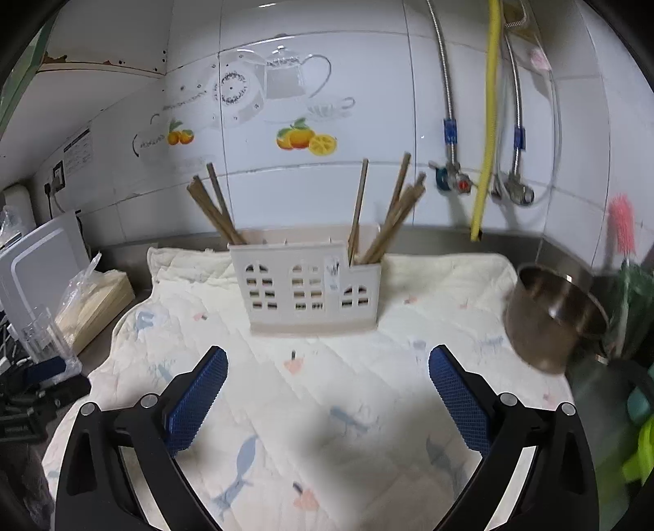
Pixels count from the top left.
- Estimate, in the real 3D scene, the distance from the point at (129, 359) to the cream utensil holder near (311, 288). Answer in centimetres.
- 32.0cm
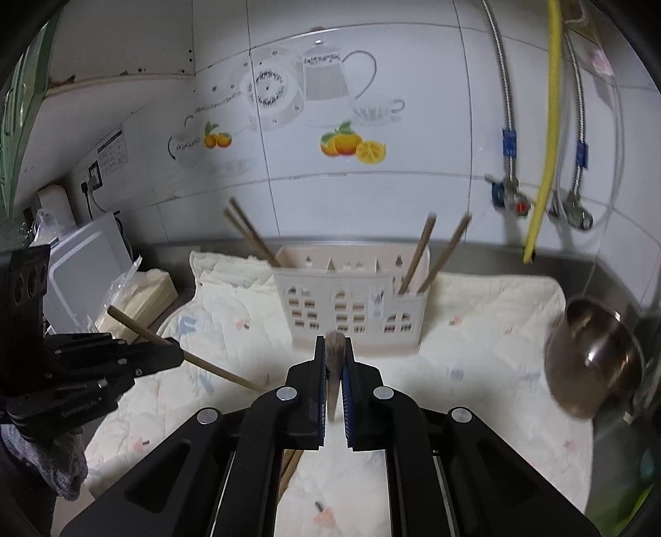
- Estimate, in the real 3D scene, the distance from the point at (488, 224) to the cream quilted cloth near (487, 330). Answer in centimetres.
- 17.5cm
